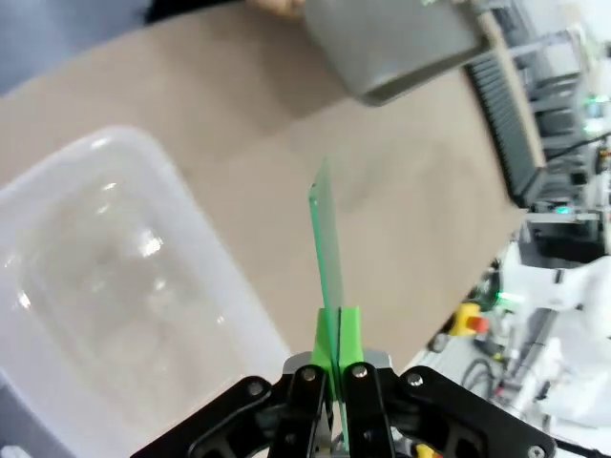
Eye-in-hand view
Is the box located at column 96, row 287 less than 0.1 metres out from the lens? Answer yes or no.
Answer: no
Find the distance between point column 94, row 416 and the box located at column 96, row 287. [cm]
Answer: 14.9 centimetres
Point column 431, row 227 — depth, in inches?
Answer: 21.7 inches
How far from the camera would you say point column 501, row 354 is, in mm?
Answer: 919 millimetres
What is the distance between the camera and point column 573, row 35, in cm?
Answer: 139.2 centimetres
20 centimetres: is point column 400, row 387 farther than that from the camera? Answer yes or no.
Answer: no
